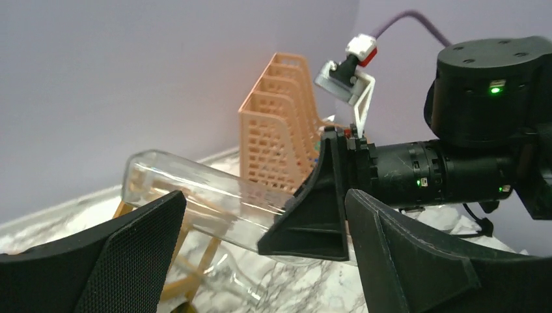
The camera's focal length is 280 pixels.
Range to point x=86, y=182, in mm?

Depth: 662 mm.

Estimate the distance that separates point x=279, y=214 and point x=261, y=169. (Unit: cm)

Looks like 33.4 cm.

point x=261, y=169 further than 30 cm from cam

yes

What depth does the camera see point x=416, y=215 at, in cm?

That's 70.2 cm.

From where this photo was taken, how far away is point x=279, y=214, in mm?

It's roughly 245 mm from the lens.

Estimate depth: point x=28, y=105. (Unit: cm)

About 51.4 cm from the camera.

